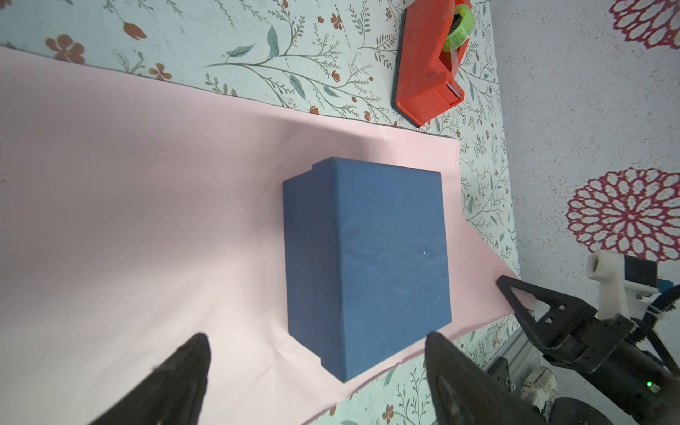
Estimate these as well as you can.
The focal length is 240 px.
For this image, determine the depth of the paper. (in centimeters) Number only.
15.5

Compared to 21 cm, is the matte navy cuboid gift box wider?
No.

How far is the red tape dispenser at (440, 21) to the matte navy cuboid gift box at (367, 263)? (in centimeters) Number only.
29.6

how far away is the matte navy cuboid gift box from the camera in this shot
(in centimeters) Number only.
16.0

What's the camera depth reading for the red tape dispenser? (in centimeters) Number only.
28.3

